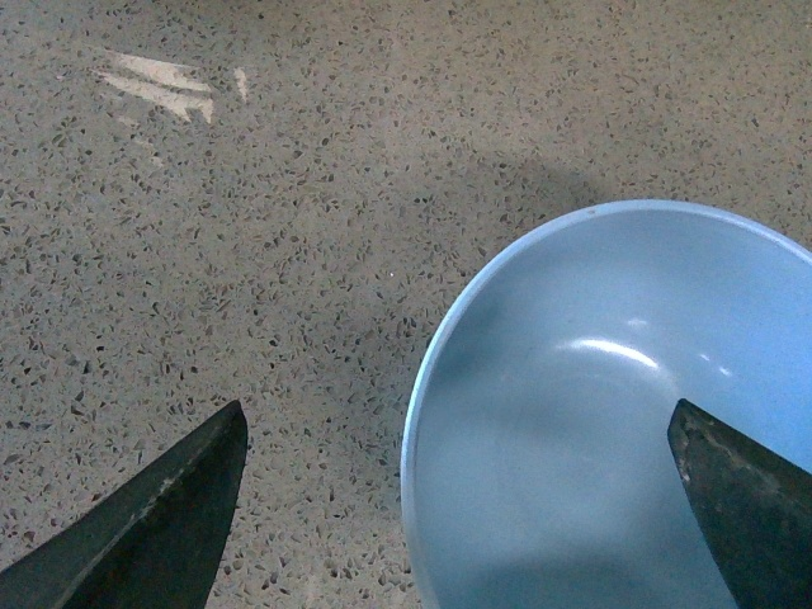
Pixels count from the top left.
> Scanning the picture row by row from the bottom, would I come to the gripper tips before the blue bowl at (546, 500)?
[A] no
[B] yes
A
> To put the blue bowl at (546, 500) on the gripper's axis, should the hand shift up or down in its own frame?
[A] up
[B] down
B
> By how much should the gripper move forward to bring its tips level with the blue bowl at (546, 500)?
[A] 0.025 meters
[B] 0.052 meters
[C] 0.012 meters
A
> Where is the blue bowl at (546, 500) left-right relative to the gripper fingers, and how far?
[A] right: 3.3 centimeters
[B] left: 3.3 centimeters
A
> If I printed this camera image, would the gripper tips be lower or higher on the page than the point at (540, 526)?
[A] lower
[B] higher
B
